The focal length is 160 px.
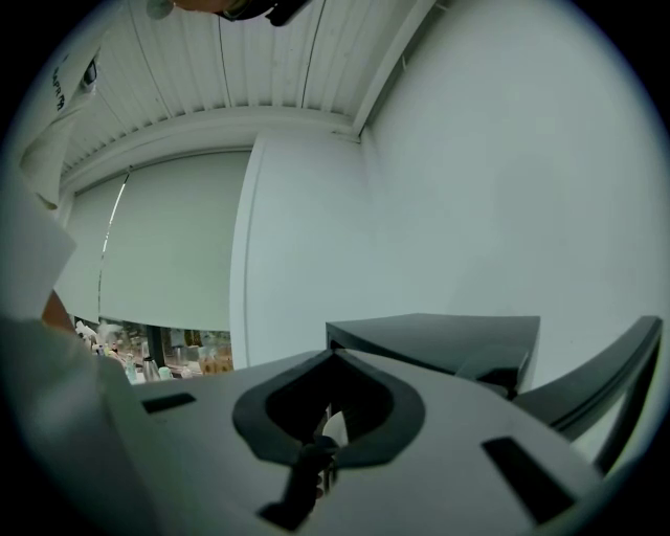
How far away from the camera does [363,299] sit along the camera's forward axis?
3.763 ft

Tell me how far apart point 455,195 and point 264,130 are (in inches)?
69.45

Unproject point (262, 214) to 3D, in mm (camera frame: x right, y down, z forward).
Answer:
(-553, -405, 1062)

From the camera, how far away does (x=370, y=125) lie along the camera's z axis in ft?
4.504

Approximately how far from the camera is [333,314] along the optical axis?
106.9 centimetres

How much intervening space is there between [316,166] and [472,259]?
135.1 centimetres

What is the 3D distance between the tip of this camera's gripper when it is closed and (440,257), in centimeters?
83.2

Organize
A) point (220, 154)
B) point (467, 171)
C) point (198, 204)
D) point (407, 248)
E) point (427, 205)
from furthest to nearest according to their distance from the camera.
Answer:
1. point (220, 154)
2. point (198, 204)
3. point (407, 248)
4. point (427, 205)
5. point (467, 171)

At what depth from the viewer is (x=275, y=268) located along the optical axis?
1024mm

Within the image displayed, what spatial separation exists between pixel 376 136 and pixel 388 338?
5.911 feet

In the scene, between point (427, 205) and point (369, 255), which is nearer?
point (427, 205)

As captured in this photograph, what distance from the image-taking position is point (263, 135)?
3.875 ft

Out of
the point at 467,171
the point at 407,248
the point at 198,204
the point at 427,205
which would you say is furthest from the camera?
the point at 198,204

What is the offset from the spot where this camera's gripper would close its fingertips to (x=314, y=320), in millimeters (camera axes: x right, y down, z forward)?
(-148, 297, 923)

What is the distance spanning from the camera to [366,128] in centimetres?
137.5

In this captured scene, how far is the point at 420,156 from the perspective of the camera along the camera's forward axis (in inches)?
31.83

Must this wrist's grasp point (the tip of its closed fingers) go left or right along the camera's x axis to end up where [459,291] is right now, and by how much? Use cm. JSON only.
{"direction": "right", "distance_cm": 57.0}

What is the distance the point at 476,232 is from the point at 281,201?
123.4 centimetres

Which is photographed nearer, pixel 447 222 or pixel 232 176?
pixel 447 222

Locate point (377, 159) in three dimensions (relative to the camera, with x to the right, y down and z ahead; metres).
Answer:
(0.370, -1.016, 1.269)

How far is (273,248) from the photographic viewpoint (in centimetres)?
104.3

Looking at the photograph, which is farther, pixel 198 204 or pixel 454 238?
pixel 198 204

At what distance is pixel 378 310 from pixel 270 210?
3.623ft

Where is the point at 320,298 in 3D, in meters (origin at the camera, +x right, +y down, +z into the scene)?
(-0.114, 0.205, 1.066)

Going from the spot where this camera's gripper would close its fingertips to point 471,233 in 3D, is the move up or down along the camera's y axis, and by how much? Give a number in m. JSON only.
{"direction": "up", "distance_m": 0.207}

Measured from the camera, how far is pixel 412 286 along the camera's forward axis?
0.907 metres

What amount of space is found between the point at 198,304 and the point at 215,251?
0.428m
